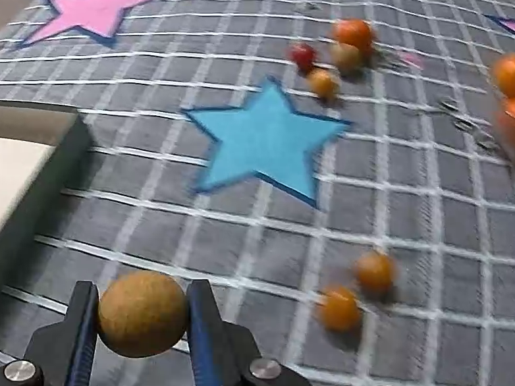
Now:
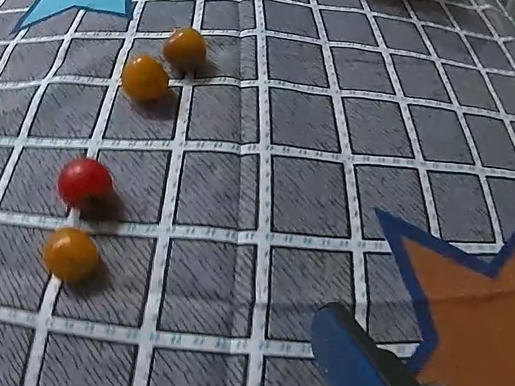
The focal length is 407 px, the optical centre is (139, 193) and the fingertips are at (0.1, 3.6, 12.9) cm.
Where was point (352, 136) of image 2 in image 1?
[491, 371]
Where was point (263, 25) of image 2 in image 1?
[442, 237]
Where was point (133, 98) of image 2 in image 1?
[325, 324]
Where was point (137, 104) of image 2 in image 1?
[327, 330]
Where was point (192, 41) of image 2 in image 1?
[386, 267]
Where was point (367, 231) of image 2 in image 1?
out of view
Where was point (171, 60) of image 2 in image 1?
[363, 285]
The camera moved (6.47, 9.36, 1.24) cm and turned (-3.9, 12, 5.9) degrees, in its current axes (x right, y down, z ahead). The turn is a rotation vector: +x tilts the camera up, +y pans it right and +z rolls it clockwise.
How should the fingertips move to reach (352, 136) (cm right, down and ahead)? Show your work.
Match in image 1: (491, 371)
Lens distortion: too large to triangulate
Depth by eye ≈ 17.1 cm
Right of the camera ≈ 10.0 cm
Down from the camera ≈ -2.7 cm
From the fingertips = (right, down, depth) − fingertips = (10.0, -2.7, 17.1) − (0.1, 3.6, 12.9) = (9.9, -6.3, 4.2) cm
If I closed now, would that point be between the fingertips? no
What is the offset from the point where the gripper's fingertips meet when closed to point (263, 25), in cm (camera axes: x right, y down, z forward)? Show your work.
Match in image 1: (442, 237)
Lens distortion: too large to triangulate
Depth by eye ≈ 21.9 cm
Right of the camera ≈ 7.4 cm
Down from the camera ≈ -10.0 cm
From the fingertips = (right, down, depth) − fingertips = (7.4, -10.0, 21.9) − (0.1, 3.6, 12.9) = (7.3, -13.6, 9.0) cm
If I closed now, would that point be between the fingertips? no
